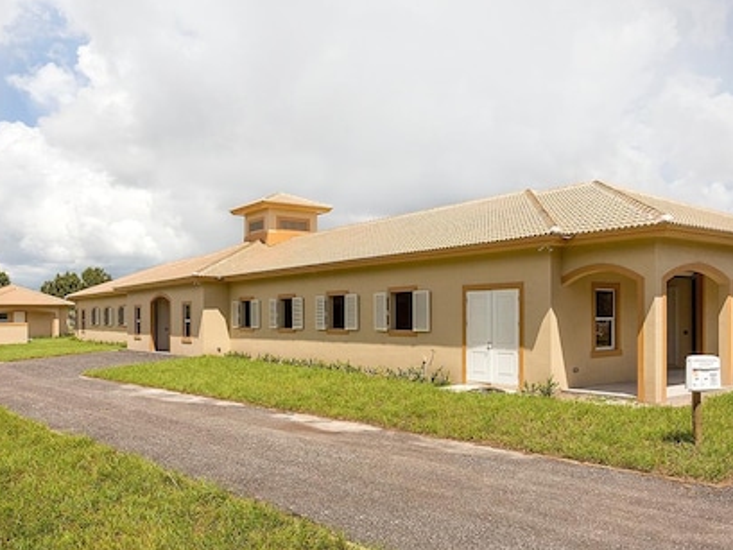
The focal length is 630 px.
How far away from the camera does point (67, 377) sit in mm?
20128

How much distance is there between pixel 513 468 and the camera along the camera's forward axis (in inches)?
313

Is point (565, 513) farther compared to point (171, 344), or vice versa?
point (171, 344)

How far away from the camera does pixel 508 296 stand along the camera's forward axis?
1452cm

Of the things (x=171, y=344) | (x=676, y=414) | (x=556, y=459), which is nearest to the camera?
(x=556, y=459)

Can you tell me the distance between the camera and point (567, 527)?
222 inches

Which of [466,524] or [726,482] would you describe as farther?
[726,482]

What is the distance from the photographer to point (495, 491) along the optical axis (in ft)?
22.6

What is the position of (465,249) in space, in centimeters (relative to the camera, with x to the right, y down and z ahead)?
(238, -59, 1512)

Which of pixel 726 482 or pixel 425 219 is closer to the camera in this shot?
pixel 726 482

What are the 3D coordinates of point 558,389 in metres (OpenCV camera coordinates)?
(4.15, 2.48, 13.32)

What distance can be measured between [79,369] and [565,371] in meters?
16.7

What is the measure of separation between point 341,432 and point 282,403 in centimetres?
309

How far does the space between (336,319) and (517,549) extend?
15.4 m

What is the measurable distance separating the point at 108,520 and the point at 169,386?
438 inches

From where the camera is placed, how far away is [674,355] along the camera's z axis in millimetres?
16812

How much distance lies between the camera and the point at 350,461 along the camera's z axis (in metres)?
8.43

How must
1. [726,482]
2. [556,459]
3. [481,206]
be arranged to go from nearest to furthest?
[726,482] → [556,459] → [481,206]

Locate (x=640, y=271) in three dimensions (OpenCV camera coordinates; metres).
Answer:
(5.42, -0.07, 12.18)

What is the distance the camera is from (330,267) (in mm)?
19824

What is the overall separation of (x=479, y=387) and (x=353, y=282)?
6.13 metres

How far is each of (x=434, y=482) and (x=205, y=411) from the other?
22.8 ft

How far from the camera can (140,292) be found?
106 feet
